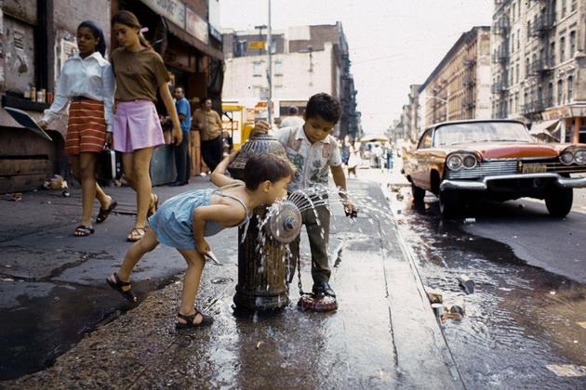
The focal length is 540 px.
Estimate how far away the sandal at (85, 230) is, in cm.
481.6
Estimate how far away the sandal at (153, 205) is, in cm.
528.9
